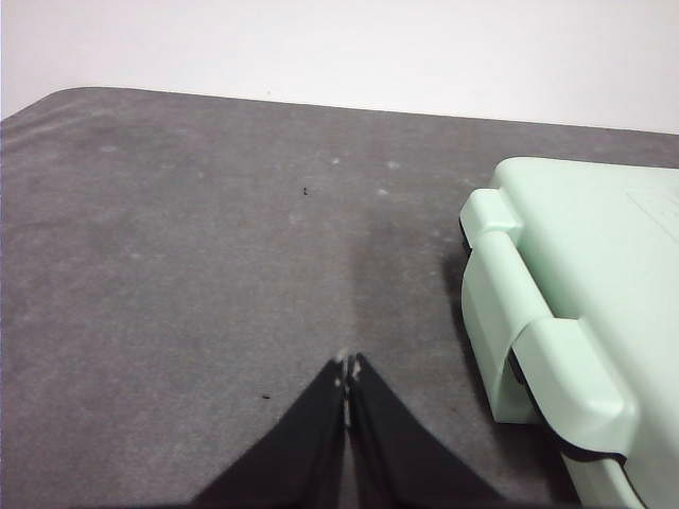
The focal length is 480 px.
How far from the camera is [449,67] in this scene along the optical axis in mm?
655

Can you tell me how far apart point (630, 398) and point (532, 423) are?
9.0 centimetres

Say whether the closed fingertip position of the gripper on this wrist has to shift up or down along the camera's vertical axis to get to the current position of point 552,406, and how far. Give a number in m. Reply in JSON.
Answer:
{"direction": "down", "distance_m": 0.028}

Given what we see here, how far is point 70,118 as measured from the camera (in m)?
0.555

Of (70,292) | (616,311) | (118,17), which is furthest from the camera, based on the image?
(118,17)

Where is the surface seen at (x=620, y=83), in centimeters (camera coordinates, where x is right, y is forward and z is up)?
(37.8, 67.1, 23.9)

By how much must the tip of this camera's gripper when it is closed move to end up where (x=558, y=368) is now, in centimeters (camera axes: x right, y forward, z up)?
(8.0, 6.2, -1.4)

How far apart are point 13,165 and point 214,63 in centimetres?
29.6

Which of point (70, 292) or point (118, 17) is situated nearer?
point (70, 292)

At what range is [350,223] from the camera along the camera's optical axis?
41.0 cm

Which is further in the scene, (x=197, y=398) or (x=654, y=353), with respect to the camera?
(x=197, y=398)

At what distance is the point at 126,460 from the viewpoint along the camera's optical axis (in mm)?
217

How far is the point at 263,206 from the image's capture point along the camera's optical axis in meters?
0.421

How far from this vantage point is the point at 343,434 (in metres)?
0.111

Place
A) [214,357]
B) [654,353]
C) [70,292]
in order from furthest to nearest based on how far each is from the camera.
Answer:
[70,292]
[214,357]
[654,353]

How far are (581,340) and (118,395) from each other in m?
0.220

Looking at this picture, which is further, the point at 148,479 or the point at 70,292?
the point at 70,292

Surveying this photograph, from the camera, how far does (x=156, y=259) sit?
34.3cm

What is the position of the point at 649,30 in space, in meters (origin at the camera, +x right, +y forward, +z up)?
(0.397, 0.632, 0.296)

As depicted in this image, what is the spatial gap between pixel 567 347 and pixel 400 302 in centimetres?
14.5

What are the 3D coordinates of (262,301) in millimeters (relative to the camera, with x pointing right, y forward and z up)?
(-56, 316, -31)

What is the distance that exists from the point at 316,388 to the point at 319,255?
0.877ft

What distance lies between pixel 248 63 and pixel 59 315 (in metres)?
0.462

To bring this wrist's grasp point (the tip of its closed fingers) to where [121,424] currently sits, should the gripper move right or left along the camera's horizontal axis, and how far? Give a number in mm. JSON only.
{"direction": "left", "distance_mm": 109}

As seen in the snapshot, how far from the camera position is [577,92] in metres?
0.678

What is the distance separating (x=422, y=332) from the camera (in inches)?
11.98

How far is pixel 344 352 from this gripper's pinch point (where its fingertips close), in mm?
157
